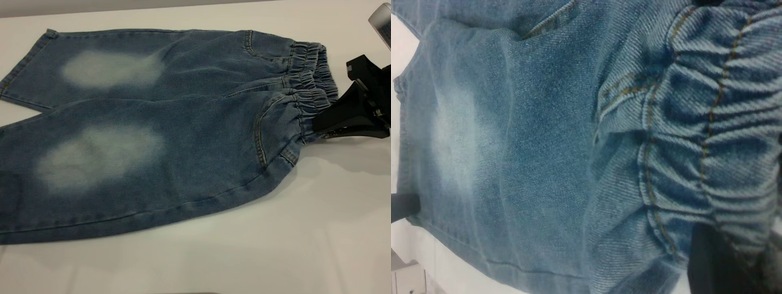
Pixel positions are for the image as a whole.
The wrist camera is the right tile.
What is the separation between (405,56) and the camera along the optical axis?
0.446 m

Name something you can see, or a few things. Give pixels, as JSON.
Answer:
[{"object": "waistband", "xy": [708, 141]}]

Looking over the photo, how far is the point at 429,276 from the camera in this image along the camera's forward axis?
452 millimetres

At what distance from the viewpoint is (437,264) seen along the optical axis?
42.5 cm

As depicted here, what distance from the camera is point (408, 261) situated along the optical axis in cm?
51.0

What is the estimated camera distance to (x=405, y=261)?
520 mm

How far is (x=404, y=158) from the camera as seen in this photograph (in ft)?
1.527

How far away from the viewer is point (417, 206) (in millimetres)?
442

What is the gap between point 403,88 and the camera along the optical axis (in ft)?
1.429
